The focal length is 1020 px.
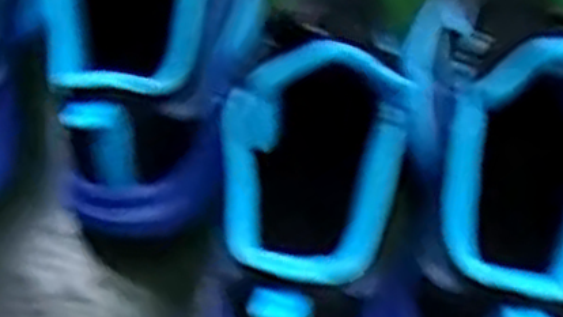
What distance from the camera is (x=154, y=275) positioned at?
0.524 meters

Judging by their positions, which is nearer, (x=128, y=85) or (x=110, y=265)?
(x=128, y=85)

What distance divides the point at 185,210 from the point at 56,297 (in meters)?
0.079

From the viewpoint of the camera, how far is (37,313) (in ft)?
1.663

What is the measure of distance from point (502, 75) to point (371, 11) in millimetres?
163

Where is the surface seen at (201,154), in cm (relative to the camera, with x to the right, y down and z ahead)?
(-3.9, -0.2, 50.2)

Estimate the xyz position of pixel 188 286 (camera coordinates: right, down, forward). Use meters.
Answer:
(-0.048, 0.066, 0.524)

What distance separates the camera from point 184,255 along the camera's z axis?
20.49 inches

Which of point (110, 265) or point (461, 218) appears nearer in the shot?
point (461, 218)

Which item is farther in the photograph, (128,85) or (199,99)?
(199,99)

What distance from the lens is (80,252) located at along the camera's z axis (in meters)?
0.535

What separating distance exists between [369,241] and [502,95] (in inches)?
3.21

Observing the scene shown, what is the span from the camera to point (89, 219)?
51.5cm

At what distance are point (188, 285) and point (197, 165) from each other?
0.215 ft

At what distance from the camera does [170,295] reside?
1.720 ft

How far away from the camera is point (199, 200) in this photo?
0.510 metres

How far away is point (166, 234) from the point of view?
20.39 inches

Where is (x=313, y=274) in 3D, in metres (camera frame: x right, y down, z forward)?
(0.012, 0.045, 0.392)

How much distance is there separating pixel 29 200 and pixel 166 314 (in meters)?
0.097

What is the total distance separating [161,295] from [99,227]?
0.047 m

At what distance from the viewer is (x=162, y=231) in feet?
1.696
